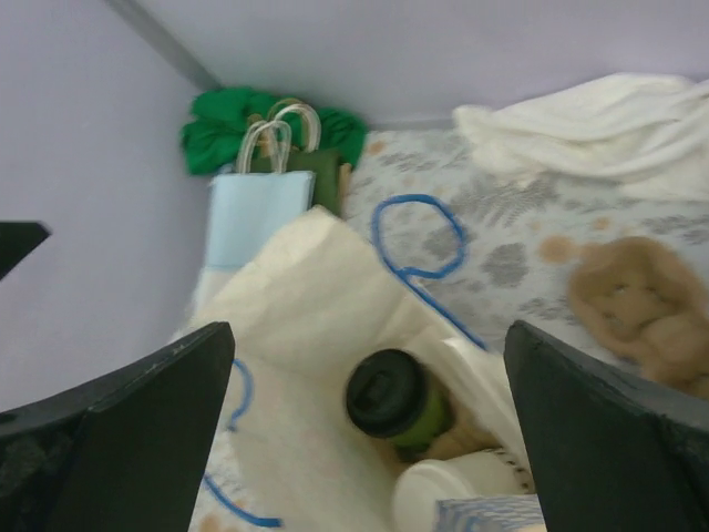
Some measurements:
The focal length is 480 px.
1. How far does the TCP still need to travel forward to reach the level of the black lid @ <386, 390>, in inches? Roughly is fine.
5 inches
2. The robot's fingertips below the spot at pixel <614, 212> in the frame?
yes
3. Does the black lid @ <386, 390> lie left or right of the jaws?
right
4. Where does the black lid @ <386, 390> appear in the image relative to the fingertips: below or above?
below
